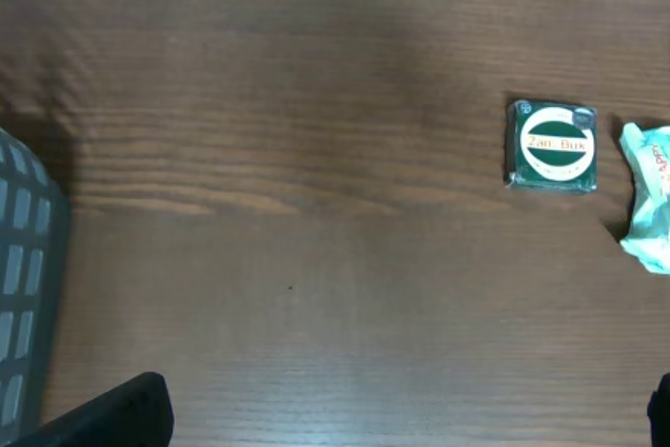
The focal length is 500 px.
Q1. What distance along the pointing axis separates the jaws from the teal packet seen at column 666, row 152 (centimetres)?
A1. 28.6cm

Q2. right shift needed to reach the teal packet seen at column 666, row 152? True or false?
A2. true

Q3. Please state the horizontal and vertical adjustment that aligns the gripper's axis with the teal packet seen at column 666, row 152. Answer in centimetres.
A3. right: 19.4cm, down: 3.9cm

